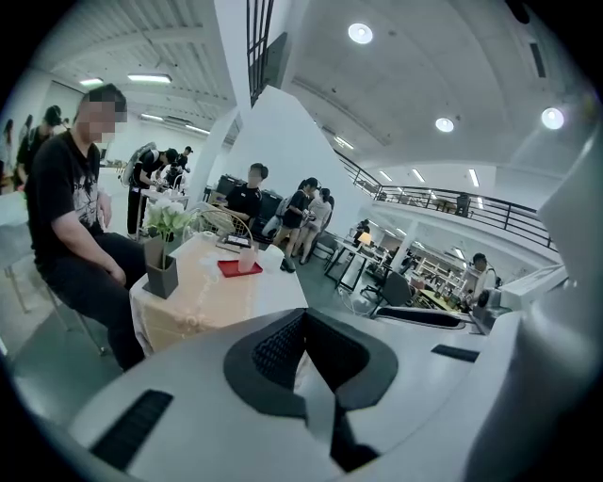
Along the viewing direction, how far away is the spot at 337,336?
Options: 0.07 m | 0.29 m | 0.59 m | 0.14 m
0.07 m

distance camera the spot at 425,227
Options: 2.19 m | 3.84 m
3.84 m

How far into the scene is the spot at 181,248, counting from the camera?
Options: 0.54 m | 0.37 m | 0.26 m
0.54 m

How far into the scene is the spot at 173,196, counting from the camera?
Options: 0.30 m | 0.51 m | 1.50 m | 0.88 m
1.50 m

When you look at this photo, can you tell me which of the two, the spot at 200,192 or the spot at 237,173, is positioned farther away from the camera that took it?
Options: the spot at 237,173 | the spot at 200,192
the spot at 237,173

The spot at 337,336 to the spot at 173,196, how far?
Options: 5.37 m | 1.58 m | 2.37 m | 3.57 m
2.37 m

